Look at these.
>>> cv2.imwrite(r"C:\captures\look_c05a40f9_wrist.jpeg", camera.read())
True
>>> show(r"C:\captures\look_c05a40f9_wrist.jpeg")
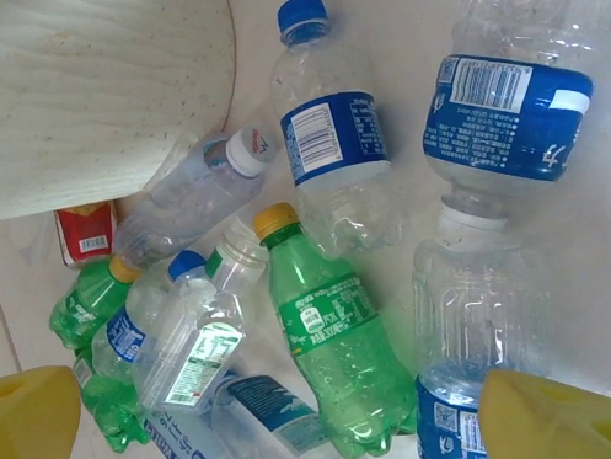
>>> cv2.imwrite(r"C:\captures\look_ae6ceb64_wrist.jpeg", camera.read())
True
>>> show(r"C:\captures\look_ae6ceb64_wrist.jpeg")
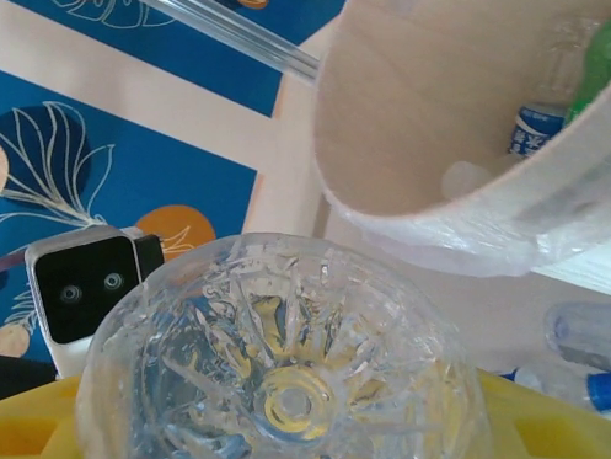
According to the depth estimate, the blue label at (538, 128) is 0.404 m from the camera.
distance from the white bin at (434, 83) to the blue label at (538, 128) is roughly 0.091 m
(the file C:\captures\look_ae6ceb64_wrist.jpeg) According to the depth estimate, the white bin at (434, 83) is 0.417 m from the camera.
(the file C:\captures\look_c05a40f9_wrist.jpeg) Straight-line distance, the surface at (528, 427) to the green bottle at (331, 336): 0.201 m.
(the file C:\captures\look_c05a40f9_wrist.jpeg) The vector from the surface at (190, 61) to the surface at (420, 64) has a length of 0.155 m.
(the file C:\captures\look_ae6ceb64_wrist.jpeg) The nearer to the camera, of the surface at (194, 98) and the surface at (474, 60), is the surface at (474, 60).
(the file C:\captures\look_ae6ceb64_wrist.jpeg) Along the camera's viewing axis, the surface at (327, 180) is 0.324 m out.
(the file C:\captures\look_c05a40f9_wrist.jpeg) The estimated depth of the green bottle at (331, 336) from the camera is 0.279 m.
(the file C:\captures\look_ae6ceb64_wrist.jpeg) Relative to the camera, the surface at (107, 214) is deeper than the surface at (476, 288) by 0.186 m.
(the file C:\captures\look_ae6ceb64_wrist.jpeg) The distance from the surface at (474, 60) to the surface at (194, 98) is 0.549 m.
